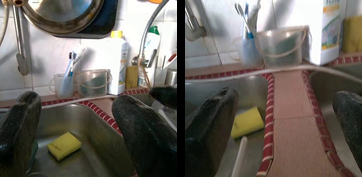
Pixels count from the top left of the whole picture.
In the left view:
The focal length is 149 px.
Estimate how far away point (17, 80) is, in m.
0.513
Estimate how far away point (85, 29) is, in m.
0.498
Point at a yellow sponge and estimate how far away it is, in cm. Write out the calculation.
Pixel: (63, 145)
Endpoints: (51, 153), (76, 138)
Size in pixels = √((76 − 51)² + (153 − 138)²) = 29 px
Physical size ≈ 9.5 cm
Depth = focal length × physical size / size in pixels = 149 × 9.5 / 29 = 48.8 cm
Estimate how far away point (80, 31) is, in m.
0.502
